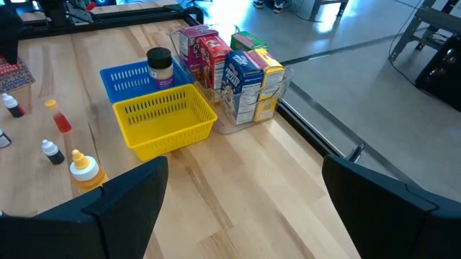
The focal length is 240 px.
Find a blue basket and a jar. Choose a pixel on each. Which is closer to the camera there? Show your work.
Blue basket: at (127, 80), depth ≈ 50.1 cm
Jar: at (159, 54), depth ≈ 42.4 cm
Comparison: 42.4 < 50.1
Closer to the camera: jar
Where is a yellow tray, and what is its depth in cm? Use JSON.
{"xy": [167, 118], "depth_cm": 46.8}
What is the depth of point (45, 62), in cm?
56.6
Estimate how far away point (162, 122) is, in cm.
45.9
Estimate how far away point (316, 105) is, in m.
1.931
